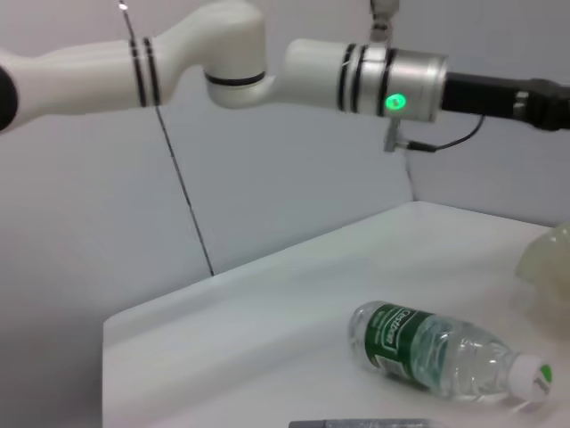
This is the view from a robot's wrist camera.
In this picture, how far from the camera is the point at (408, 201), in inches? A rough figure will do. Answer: 40 in
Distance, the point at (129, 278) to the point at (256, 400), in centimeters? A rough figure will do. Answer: 45 cm
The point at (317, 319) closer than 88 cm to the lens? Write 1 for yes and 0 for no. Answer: 1
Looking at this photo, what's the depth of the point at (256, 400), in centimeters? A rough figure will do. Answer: 52 cm
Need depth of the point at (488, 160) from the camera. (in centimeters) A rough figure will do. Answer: 80 cm
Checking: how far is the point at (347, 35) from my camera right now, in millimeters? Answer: 933 mm
